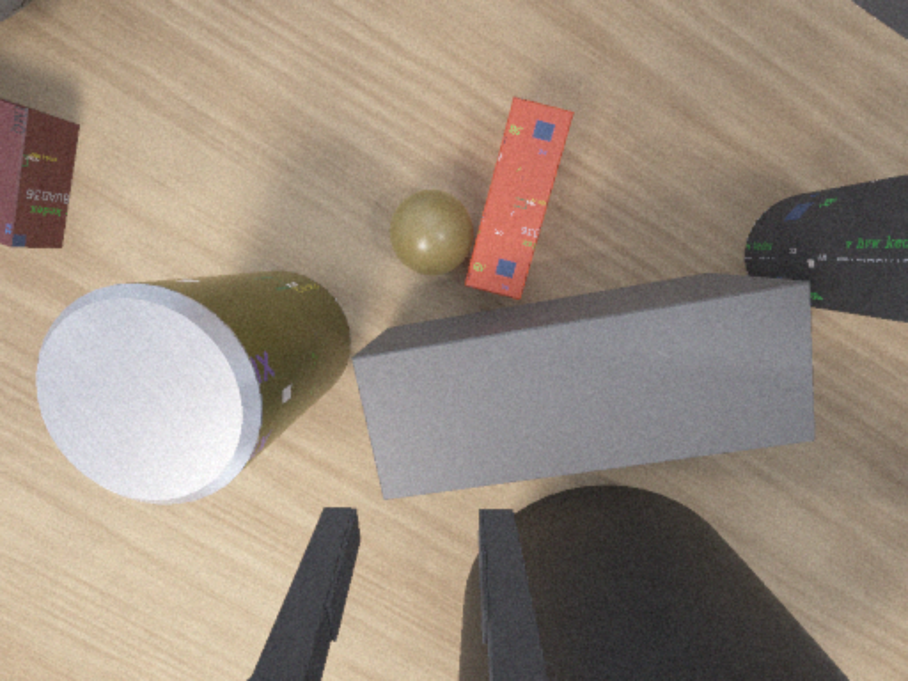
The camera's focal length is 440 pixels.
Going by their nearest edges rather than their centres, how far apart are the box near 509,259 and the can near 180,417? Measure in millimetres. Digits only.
67
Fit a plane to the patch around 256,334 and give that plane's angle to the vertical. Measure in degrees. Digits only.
0
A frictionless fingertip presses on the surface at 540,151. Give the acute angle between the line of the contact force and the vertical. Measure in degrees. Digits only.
0
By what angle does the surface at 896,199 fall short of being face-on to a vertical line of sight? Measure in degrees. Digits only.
90
